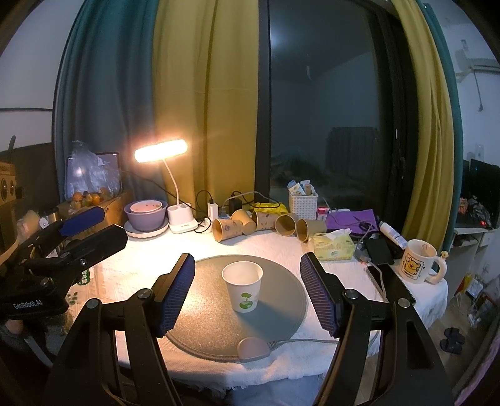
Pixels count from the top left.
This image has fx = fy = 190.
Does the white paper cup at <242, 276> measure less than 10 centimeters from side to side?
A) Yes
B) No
A
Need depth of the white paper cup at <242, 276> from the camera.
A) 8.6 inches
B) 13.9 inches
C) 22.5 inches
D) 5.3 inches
B
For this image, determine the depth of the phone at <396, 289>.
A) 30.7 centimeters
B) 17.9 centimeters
A
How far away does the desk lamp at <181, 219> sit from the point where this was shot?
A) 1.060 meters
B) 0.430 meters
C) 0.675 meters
C
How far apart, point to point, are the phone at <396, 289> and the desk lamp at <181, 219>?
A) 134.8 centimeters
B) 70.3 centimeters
B
